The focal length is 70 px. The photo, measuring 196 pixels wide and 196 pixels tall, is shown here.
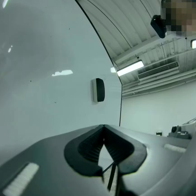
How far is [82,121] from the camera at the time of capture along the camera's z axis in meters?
0.243

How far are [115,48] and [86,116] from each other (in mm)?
1718

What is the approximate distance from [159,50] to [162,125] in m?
1.997

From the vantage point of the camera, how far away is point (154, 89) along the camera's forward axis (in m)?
1.815

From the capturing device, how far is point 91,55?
0.998ft

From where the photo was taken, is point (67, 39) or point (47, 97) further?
point (67, 39)

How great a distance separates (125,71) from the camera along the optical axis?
1.513 m

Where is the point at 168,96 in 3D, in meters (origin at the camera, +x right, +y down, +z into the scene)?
(2.124, -0.006, 1.464)

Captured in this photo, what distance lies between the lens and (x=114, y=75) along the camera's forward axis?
1.934 feet

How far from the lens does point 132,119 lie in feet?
6.820

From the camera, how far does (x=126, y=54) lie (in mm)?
1275

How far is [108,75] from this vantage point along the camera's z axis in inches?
18.41

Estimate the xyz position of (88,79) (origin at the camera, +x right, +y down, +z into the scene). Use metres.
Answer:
(-0.040, -0.078, 0.285)

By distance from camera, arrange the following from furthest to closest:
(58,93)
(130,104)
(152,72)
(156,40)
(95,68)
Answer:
(130,104) > (152,72) > (156,40) > (95,68) > (58,93)

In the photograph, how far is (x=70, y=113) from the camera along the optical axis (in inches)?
8.04

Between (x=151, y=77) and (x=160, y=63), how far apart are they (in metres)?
0.516

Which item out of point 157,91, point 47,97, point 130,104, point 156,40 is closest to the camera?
point 47,97

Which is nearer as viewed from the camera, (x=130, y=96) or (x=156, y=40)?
(x=156, y=40)

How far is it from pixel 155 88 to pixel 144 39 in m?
1.593

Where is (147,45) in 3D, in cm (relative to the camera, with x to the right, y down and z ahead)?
(99.7, -107.6, 94.7)

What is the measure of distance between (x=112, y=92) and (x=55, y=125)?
43.4 centimetres

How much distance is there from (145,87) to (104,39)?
1861 mm

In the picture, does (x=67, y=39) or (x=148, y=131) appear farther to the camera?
(x=148, y=131)
